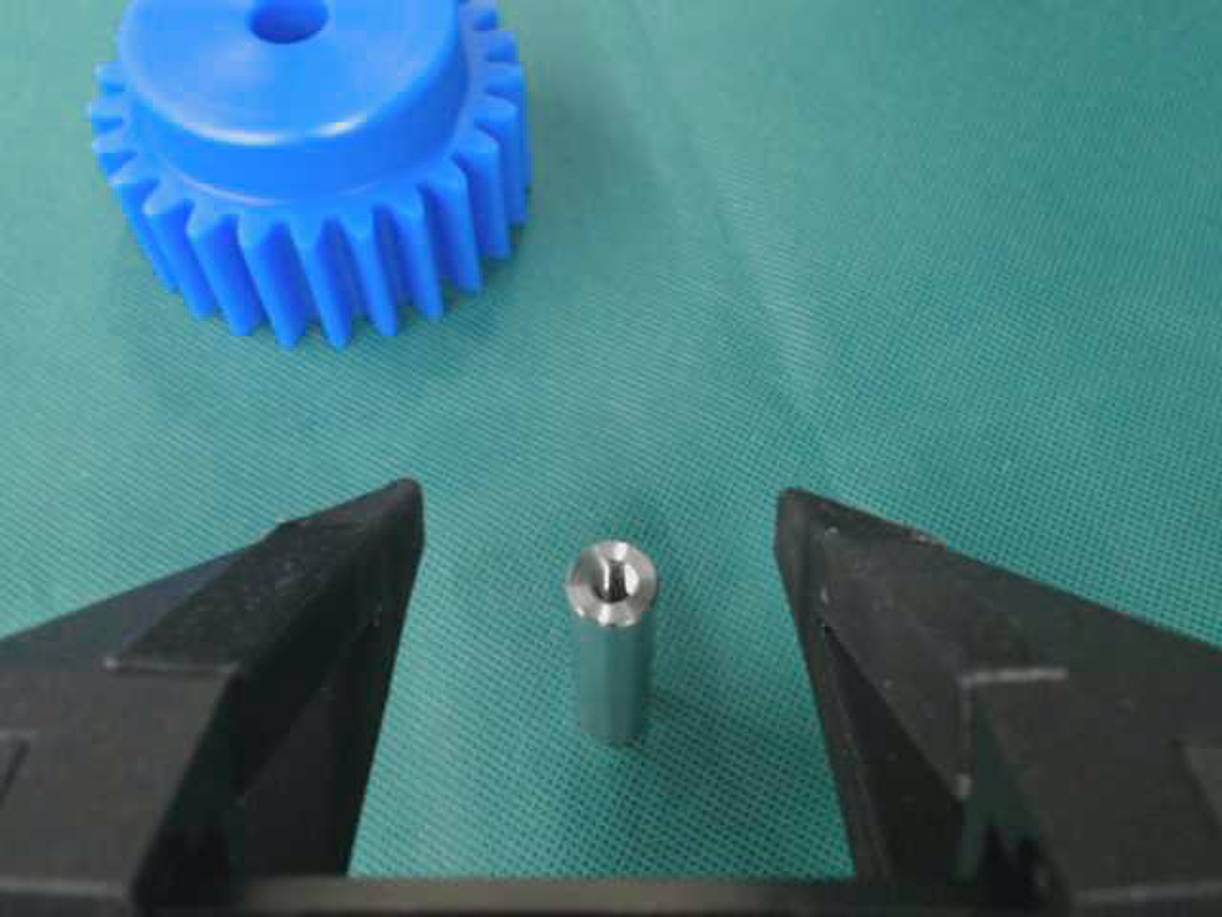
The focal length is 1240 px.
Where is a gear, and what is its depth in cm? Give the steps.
Pixel: (316, 165)
Opposite edges: (104, 173), (527, 173)
Size in the image = 527 - 104 = 423 px
Physical size: about 7.7 cm
Distance = focal length * physical size / size in the image = 1240 * 7.7 / 423 = 22.6 cm
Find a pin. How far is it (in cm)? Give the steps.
Pixel: (613, 640)
Opposite edges: (577, 643), (653, 643)
Size in the image = 653 - 577 = 76 px
Physical size: about 1.0 cm
Distance = focal length * physical size / size in the image = 1240 * 1.0 / 76 = 16.3 cm
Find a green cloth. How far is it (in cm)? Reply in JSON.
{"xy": [957, 287], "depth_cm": 24.1}
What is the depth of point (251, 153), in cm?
20.4
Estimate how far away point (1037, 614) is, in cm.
10.9
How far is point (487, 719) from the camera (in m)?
0.199
